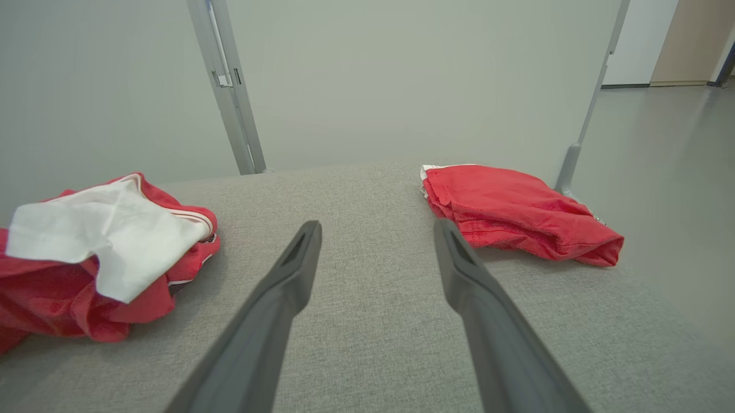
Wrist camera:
Input: The surface at column 420, row 222 is how far from the surface at column 547, row 284, in mm?
Output: 133
Input: What is the distance between the camera and the surface at column 547, row 284, in mm?
Output: 246
Input: how far between the surface at column 464, row 91 and the surface at column 507, row 148
Give it in mm.
Output: 226
Input: Depth to the surface at column 581, row 381, please. Give it in mm.
Output: 179
Input: Does the surface at column 507, row 148 sit beyond the 1000 mm mark from the camera? (Y/N)
Output: N.
